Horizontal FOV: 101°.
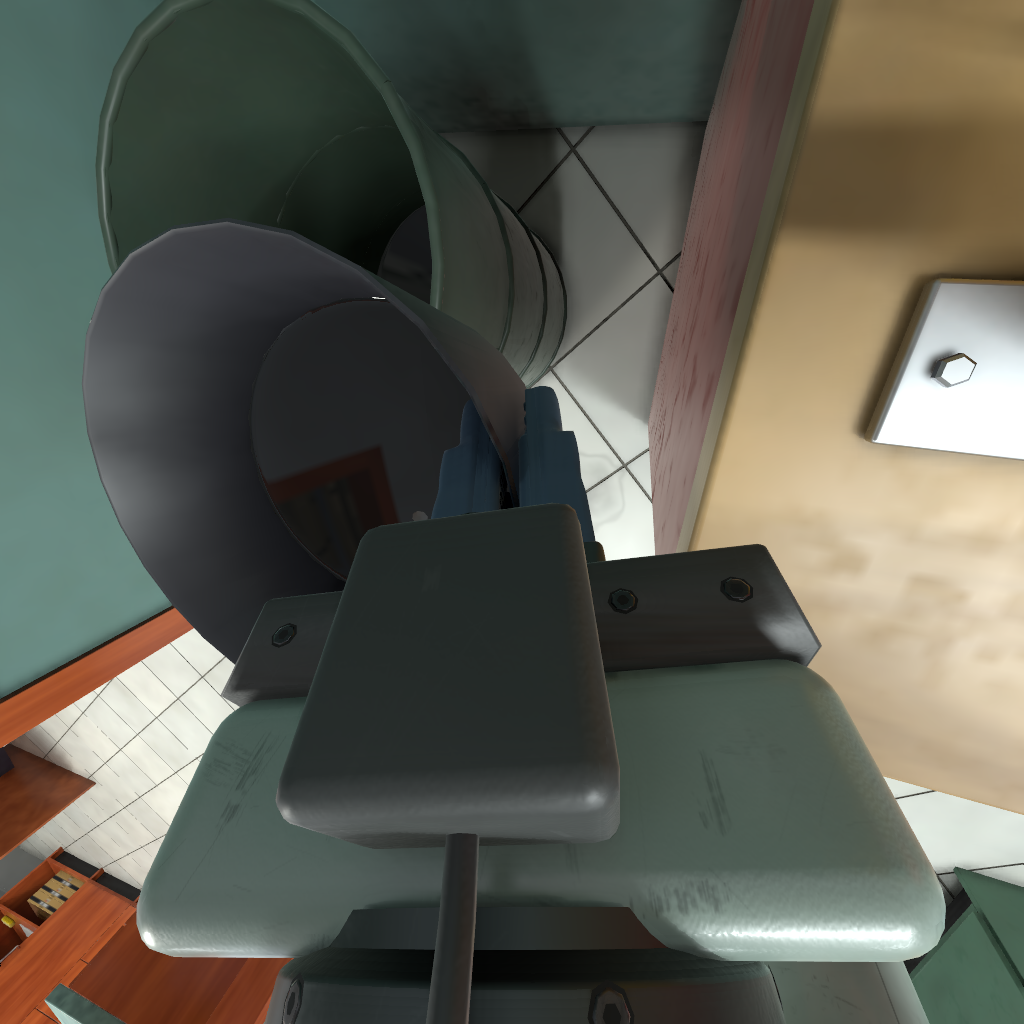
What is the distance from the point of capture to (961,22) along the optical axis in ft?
0.430

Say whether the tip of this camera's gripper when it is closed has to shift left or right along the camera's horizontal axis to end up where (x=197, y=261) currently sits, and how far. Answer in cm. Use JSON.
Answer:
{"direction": "left", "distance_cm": 9.9}

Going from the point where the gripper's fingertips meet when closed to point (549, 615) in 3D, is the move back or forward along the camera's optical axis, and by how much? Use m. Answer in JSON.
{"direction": "back", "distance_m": 0.110}

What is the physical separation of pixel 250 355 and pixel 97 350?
0.174 feet

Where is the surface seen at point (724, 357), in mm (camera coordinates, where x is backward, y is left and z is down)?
(-217, -111, -81)

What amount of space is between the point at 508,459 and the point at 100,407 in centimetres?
16.3

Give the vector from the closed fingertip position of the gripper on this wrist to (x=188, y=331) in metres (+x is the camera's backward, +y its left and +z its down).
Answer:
(-0.004, 0.125, -0.036)

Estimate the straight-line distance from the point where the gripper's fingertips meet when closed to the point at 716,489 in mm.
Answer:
110

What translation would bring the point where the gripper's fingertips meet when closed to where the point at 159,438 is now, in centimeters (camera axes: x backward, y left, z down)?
(-2.4, 15.3, 0.1)

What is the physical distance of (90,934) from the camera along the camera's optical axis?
300.3 centimetres

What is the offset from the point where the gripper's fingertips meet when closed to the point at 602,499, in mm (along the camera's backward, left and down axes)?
(-954, -240, -1)

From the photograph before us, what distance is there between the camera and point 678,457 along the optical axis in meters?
0.329

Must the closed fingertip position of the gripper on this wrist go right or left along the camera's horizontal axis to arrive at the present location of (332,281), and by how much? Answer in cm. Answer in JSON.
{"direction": "left", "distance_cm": 6.7}

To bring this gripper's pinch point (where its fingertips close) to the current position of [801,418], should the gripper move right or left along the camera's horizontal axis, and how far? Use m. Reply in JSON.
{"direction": "right", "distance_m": 0.124}

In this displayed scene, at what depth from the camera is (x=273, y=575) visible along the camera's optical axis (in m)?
0.218

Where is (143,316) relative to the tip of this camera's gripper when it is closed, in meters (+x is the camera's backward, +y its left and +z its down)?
(0.011, 0.128, -0.035)

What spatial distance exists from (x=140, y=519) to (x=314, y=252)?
0.146 m

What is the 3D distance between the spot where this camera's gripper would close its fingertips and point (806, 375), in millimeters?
126

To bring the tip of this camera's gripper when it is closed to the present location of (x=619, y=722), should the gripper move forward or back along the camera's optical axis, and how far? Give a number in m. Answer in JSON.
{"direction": "back", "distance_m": 0.100}

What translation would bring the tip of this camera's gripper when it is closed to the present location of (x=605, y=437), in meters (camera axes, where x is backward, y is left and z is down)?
(-0.896, -0.235, -0.156)
